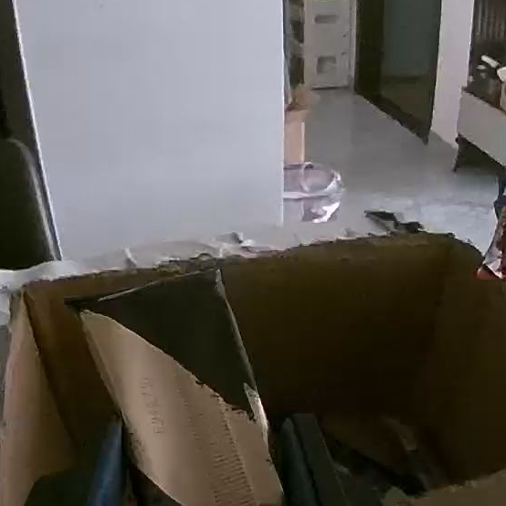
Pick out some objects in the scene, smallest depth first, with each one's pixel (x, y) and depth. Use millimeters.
cardboard box: [297, 110]; 1752 mm
white storage drawer: [321, 70]; 3276 mm

